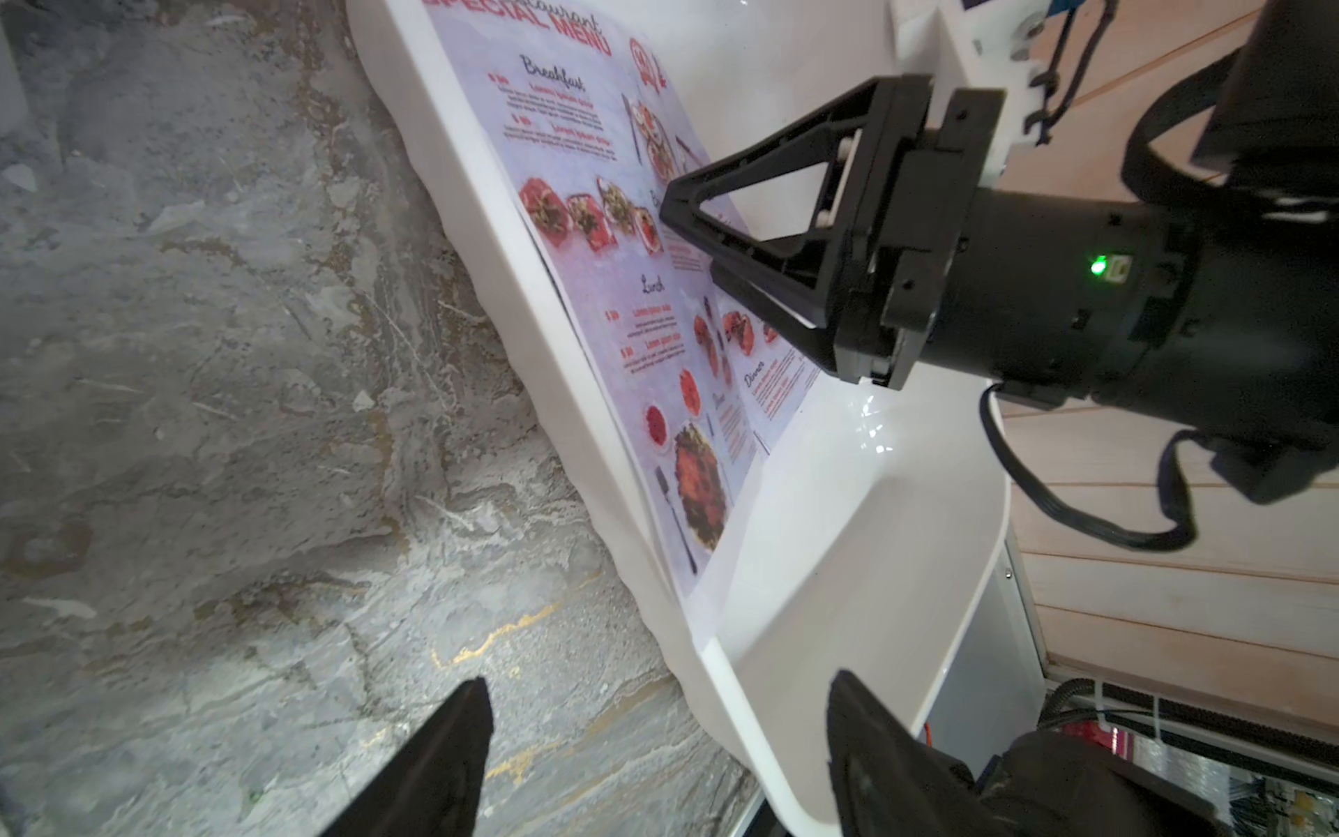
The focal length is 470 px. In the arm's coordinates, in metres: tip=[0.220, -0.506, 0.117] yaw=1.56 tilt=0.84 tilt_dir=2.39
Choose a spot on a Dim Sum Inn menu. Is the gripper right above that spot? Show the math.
Dim Sum Inn menu: at (569, 94)
Spot straight below the gripper: (498, 599)
Gap right in the image: about 0.001 m
Gap up in the image: about 0.158 m
Image right, in the arm's axes = (cos(yaw), sin(yaw)) = (cos(1.56), sin(1.56)) = (0.011, 1.000)
Image up, in the arm's axes = (-sin(yaw), cos(yaw)) = (-1.000, 0.011)
Move = gap right * image right + gap up * image up = 0.001 * (0.011, 1.000) + 0.158 * (-1.000, 0.011) = (-0.158, 0.003) m
New position = tip + move = (0.220, -0.506) + (-0.158, 0.003) = (0.062, -0.503) m
Length of the move = sqrt((-0.158)^2 + 0.003^2) = 0.158 m
Lined up (within 0.02 m)? 0.158 >= 0.02, so no
